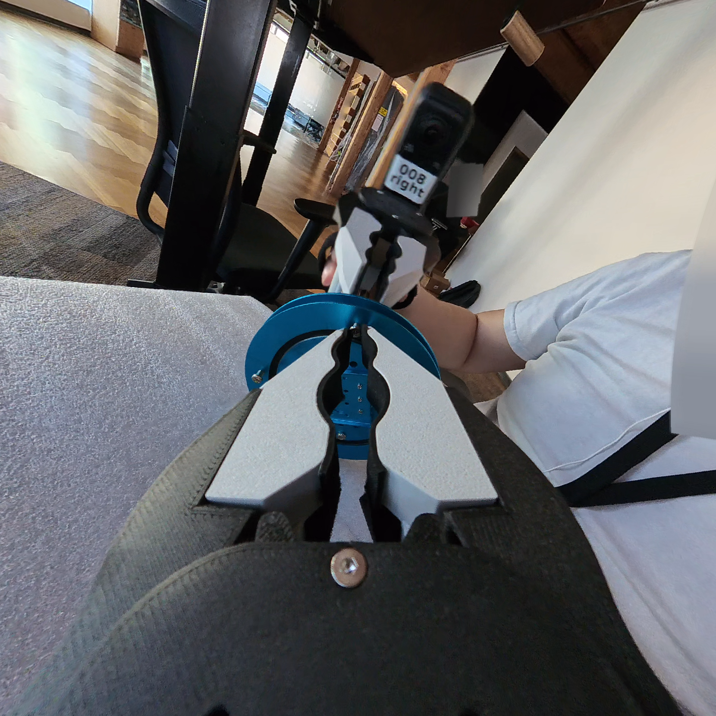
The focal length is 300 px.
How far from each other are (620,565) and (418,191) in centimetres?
34.9

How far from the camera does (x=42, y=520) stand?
0.123 m

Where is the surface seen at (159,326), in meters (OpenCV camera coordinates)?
(-0.156, -0.024, 0.235)

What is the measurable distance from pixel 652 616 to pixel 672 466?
0.110 meters

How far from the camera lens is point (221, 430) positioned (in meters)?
0.081

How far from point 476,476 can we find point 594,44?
612.0cm

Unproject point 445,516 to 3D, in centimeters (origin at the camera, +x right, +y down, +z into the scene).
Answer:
(1.8, 3.3, 6.2)

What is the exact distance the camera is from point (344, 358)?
12.6 cm

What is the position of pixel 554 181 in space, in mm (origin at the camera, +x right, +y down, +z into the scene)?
(1873, -1685, 2866)

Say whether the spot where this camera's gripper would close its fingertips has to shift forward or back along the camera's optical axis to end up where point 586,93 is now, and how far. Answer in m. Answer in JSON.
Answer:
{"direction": "forward", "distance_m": 2.761}

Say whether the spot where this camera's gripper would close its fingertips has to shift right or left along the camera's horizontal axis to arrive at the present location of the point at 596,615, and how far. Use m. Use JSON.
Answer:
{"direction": "right", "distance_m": 0.038}

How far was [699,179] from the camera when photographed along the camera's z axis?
1.837 m

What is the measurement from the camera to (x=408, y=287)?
20.6 cm

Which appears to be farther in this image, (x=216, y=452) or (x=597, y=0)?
(x=597, y=0)

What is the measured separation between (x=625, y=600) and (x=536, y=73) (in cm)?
662.1

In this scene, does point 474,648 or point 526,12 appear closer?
point 474,648

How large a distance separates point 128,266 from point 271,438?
5.421 feet

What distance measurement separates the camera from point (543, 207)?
2.875m

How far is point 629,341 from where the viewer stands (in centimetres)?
28.9

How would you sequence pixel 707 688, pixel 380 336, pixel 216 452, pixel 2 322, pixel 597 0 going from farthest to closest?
pixel 597 0, pixel 707 688, pixel 2 322, pixel 380 336, pixel 216 452

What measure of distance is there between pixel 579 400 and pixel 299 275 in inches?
35.02

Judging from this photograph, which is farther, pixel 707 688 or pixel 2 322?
pixel 707 688

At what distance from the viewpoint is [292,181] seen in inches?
168.64

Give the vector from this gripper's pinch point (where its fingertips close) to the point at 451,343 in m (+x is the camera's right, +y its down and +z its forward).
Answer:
(0.133, -0.006, 0.272)

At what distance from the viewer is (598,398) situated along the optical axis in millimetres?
291

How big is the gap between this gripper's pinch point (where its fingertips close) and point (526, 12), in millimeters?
603

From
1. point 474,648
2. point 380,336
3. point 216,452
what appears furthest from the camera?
point 380,336
